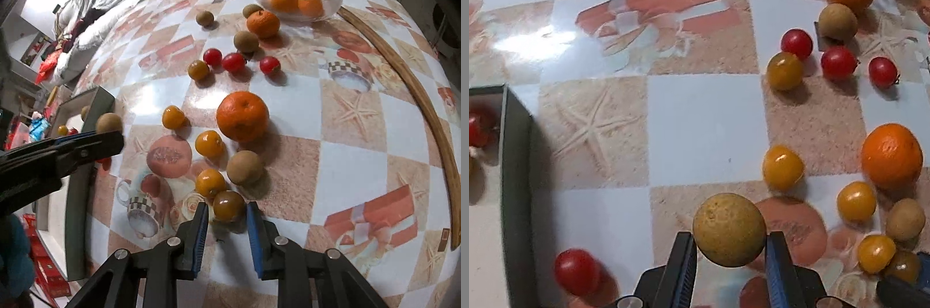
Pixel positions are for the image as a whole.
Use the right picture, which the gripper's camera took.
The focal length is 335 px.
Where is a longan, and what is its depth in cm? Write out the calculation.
Location: (730, 230)
Opposite edges: (711, 196), (749, 264)
Size in the image = sqrt((749 - 711)^2 + (264 - 196)^2) = 78 px
Actual size: about 2.7 cm
Distance = focal length * actual size / size in the image = 335 * 2.7 / 78 = 11.6 cm
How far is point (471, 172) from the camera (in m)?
0.149
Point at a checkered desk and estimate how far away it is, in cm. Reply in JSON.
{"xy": [619, 13], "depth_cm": 19.1}
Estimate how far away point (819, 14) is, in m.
0.218
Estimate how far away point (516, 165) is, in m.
0.141
